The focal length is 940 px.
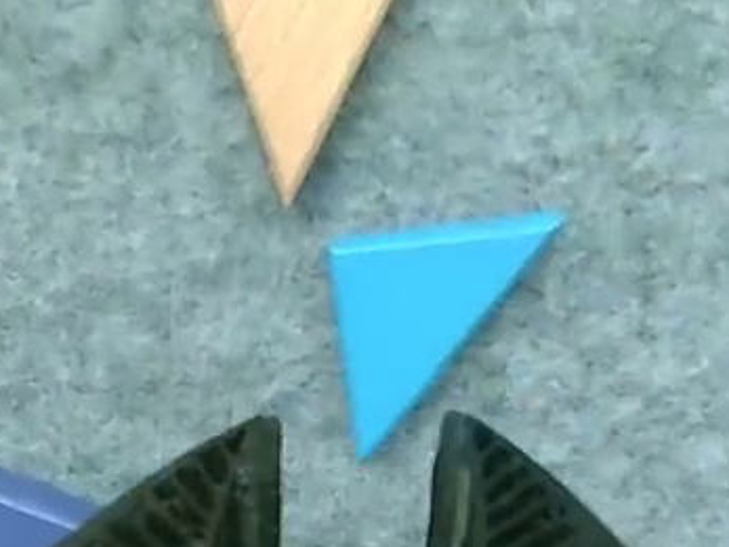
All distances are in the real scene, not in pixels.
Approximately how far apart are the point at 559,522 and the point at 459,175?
0.06 m

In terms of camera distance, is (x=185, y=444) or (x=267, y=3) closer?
(x=267, y=3)

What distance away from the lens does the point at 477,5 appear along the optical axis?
0.449 ft

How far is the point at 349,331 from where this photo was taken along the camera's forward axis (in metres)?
0.14

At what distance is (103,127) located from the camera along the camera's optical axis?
0.14 metres

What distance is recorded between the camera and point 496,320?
0.15 metres

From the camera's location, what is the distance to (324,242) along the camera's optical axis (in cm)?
14.4

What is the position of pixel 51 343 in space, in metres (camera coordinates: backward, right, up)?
(-0.148, -0.049, -0.011)

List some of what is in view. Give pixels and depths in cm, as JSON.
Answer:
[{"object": "light blue triangle", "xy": [417, 310], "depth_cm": 13.8}, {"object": "wood-coloured triangle", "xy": [311, 15], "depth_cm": 12.9}]

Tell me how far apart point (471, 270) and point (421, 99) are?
0.086ft

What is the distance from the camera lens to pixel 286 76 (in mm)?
130

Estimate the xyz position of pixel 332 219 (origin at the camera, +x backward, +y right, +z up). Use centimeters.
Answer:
(-14.3, -0.5, 0.8)

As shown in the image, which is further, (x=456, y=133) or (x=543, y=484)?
(x=456, y=133)

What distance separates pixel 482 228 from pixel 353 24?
0.114ft

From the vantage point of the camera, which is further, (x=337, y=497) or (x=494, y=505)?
(x=337, y=497)

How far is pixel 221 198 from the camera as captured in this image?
143 mm

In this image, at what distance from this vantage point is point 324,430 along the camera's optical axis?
15.0 cm

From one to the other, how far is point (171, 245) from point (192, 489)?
46mm
